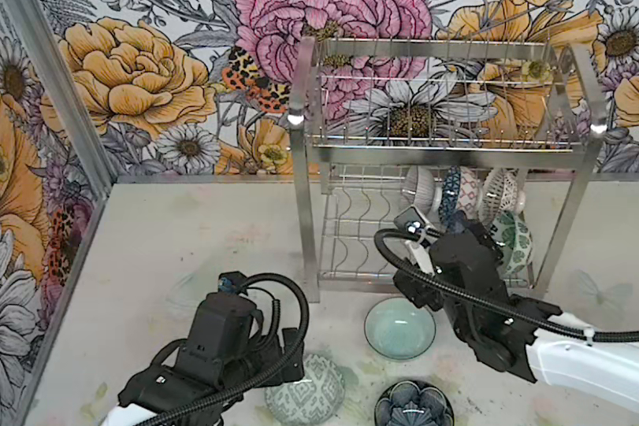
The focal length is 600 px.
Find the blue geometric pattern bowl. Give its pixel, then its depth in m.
(452, 182), 1.144 m
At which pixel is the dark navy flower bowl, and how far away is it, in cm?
(414, 417), 89.8 cm
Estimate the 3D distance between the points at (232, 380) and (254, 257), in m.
0.48
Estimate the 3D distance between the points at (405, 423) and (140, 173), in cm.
76.4
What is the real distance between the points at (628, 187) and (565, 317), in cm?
74.3
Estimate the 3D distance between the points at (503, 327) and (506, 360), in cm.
3.6
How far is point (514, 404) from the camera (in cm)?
92.2
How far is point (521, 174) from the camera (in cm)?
114.4
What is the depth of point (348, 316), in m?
1.02
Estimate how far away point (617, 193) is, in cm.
123.7
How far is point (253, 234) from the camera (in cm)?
113.5
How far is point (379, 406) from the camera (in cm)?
86.0
